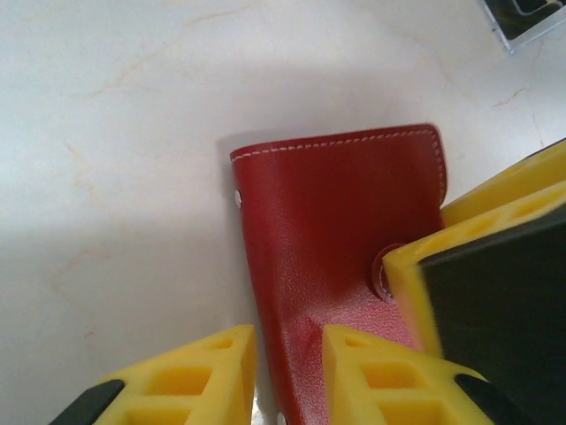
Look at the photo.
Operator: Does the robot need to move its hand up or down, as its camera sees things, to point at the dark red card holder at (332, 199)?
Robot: up
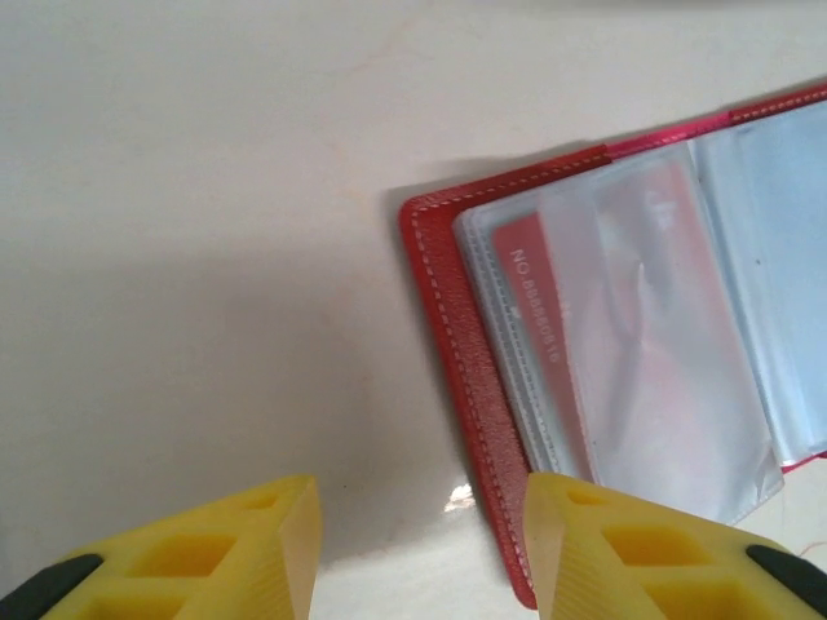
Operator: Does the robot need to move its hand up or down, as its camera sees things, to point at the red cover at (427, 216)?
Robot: up
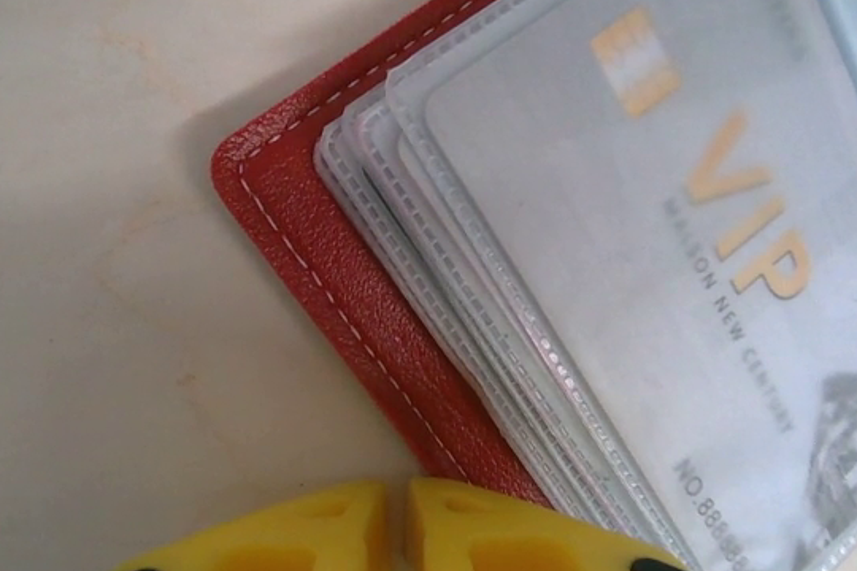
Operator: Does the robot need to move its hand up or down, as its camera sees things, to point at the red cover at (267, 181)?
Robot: up
